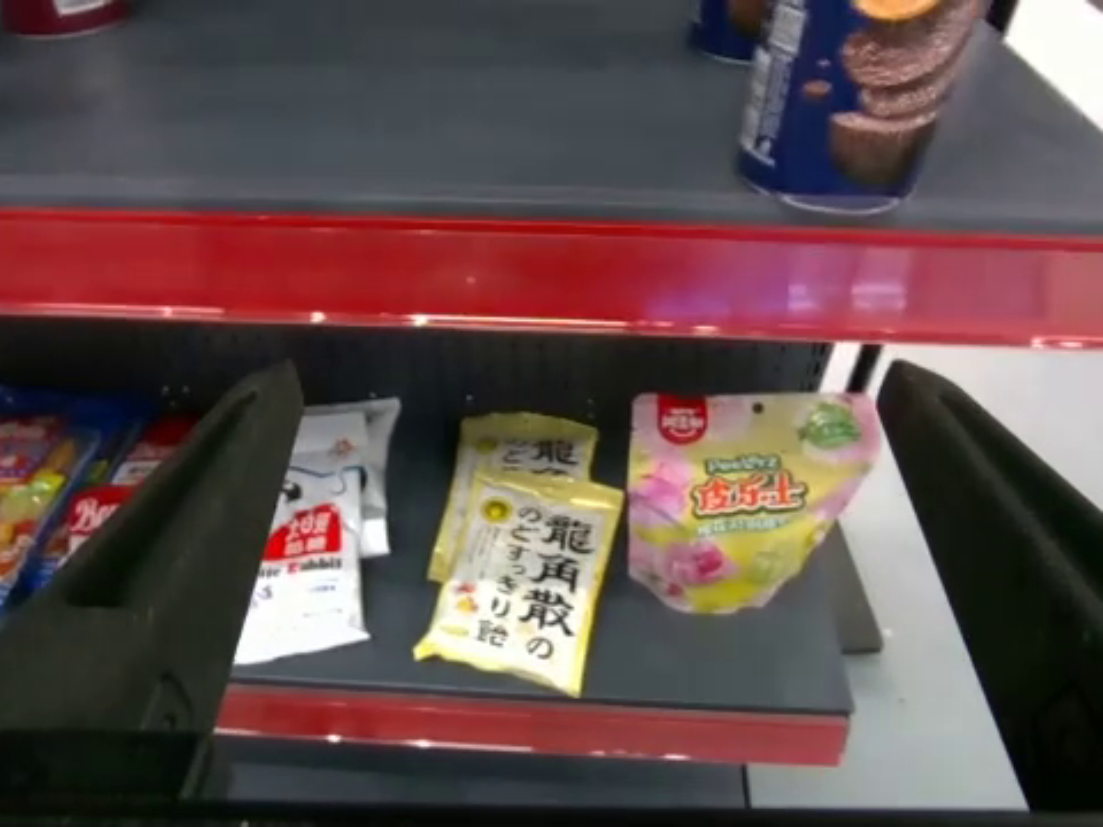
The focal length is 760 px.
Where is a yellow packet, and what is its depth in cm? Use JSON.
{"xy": [518, 596], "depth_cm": 61.6}
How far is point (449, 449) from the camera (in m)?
0.76
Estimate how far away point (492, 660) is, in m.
0.58
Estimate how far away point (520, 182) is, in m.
0.28
